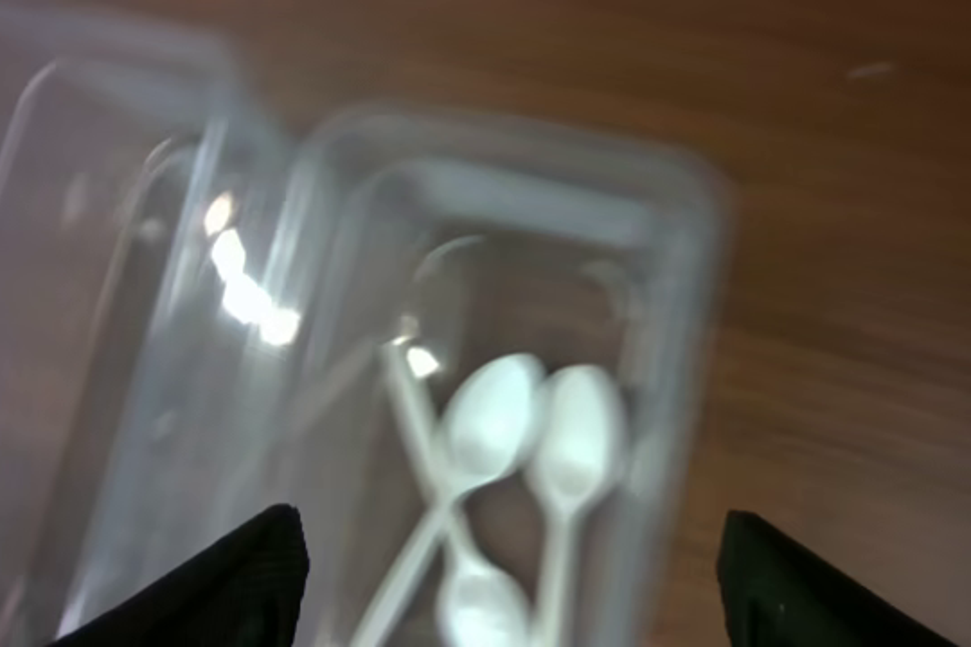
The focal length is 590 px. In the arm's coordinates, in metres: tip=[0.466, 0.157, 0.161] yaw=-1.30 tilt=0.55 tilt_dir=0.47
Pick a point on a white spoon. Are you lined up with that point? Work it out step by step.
White spoon: pixel (574, 469)
Going straight down, the gripper lands at: (559, 439)
Error right in the picture ~ 0.007 m
Error up in the picture ~ -0.013 m
Picture right, in the arm's axes = (cos(yaw), sin(yaw)) = (cos(-1.30), sin(-1.30)) = (0.267, -0.964)
Picture up, in the arm's axes = (-sin(yaw), cos(yaw)) = (0.964, 0.267)
Move = error right * picture right + error up * picture up = 0.007 * (0.267, -0.964) + (-0.013) * (0.964, 0.267) = (-0.011, -0.010) m
Target = tip + move = (0.466, 0.157) + (-0.011, -0.010) = (0.455, 0.147) m
Distance to move = sqrt((-0.011)**2 + (-0.010)**2) = 0.015 m
Lined up (within 0.02 m)? 0.015 < 0.02, so yes
